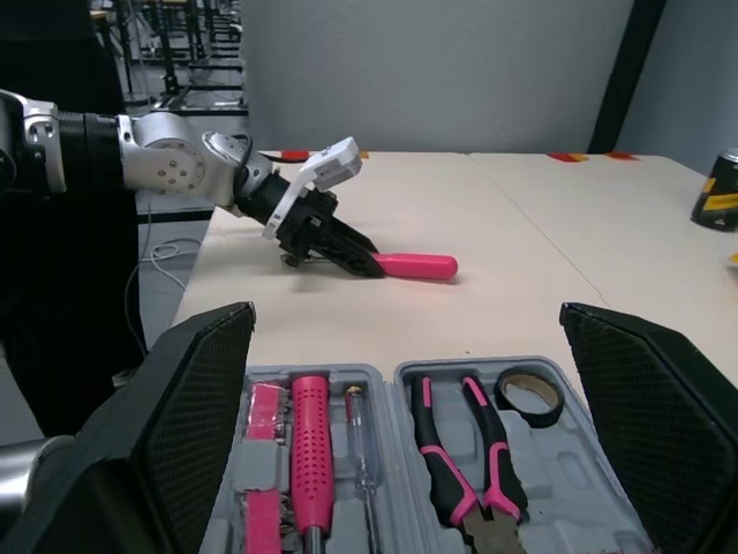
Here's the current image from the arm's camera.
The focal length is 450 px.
Which is the far one, the surface at (x=650, y=364) or the surface at (x=67, y=442)?
the surface at (x=67, y=442)
Quick one: the surface at (x=521, y=486) or the surface at (x=272, y=352), which is farther out from the camera?
the surface at (x=272, y=352)
Need the closer of the surface at (x=683, y=358) and the surface at (x=325, y=399) to the camera.
the surface at (x=683, y=358)
At what distance from the camera does the surface at (x=505, y=373) appear (metres)?
0.307 m
how far away is the surface at (x=67, y=442) from the surface at (x=683, y=358)
Measure in metres.
0.403 m
Give the 3D distance separating the surface at (x=521, y=486) and the surface at (x=650, y=364). Measure in metres.
0.195 m
Give me the direct distance from the surface at (x=272, y=352) to the surface at (x=325, y=399). Measure in metres.
0.071 m
